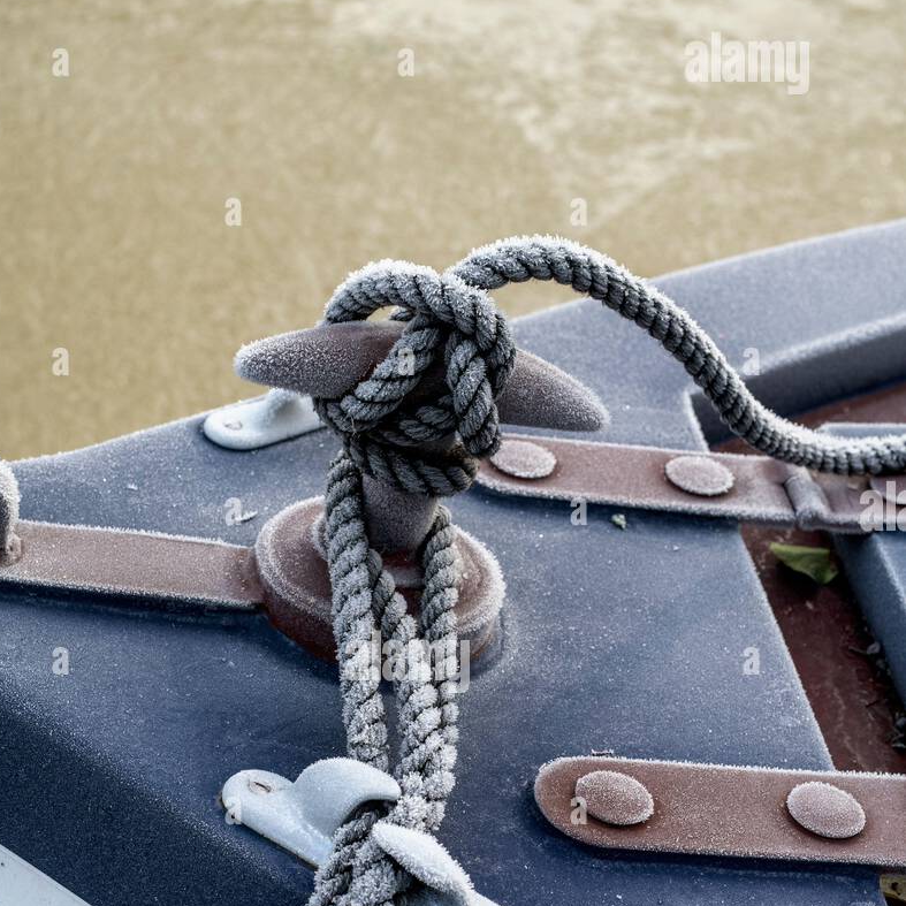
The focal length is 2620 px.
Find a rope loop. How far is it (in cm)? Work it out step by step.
Pixel: (415, 353)
Opposite edges: (423, 267), (423, 493)
Span in the image = 493 - 267 = 226 px
True span ~ 10.0 cm
Depth = focal length * true span / span in the image = 2620 * 10.0 / 226 = 115.9 cm
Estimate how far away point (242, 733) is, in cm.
122.7
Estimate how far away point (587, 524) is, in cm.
138.0
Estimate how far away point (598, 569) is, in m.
1.350
